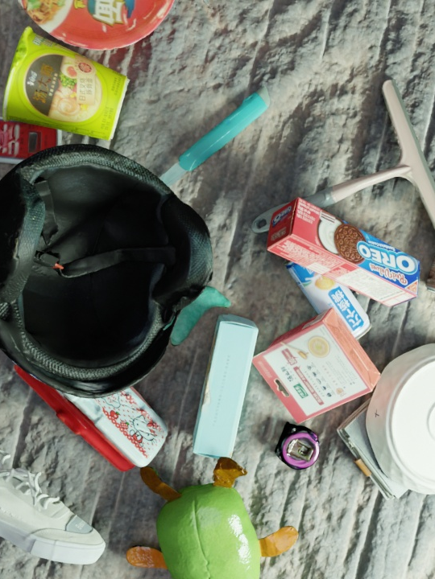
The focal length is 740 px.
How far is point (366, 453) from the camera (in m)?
0.99
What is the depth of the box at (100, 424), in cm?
90.7
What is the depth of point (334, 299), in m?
0.94
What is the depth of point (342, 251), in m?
0.90
